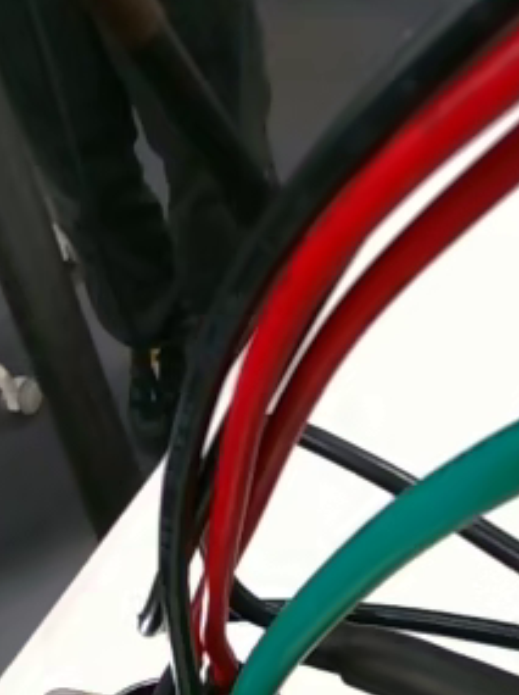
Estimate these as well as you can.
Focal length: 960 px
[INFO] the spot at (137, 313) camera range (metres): 1.309
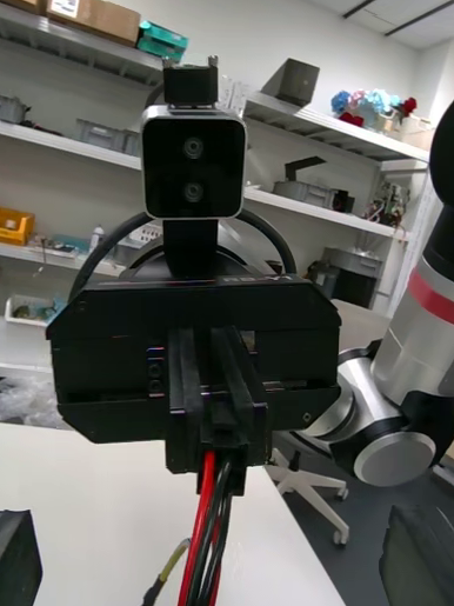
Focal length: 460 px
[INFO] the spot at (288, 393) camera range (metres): 0.187
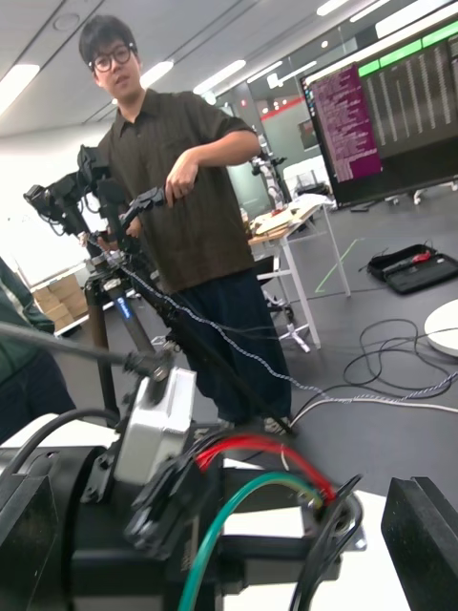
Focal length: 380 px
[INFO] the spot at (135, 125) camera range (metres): 1.279
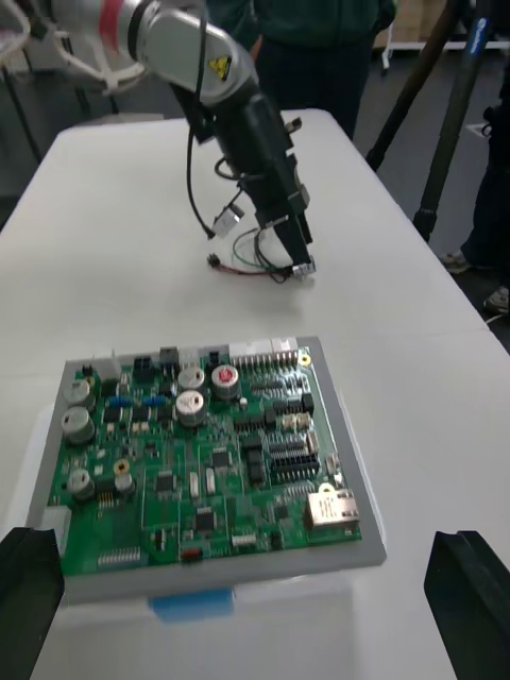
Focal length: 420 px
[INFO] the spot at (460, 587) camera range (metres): 0.085
